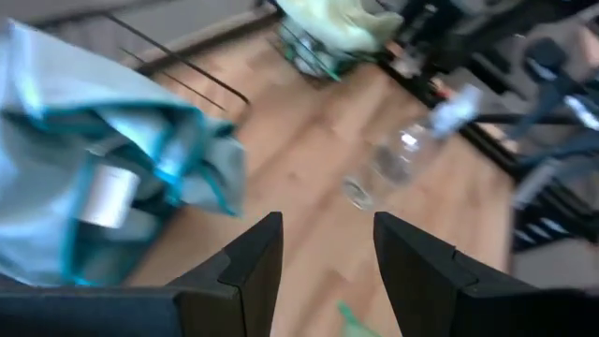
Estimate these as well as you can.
Operator: If the image were flipped top-to-bottom, would the bottle at (406, 151) lie to the right or left of the white tag at (110, 196)?
Robot: Right.
Operator: Which of the white tag at (110, 196) or the bottle at (406, 151) would a ball rolled straight from the camera at constant speed take longer to hit, if aimed at each in turn?
Robot: The bottle.
Operator: Suppose the light blue towel at (78, 101) gets nudged to the left in the picture; would it end up more centred?
Robot: No.
Operator: Does moving the white tag at (110, 196) a short way to the left in the image take it farther from the bottle at (406, 151)?
Robot: Yes.
Operator: If someone denied that the white tag at (110, 196) is farther from the camera than the bottle at (406, 151), would they be wrong or right?
Robot: Right.
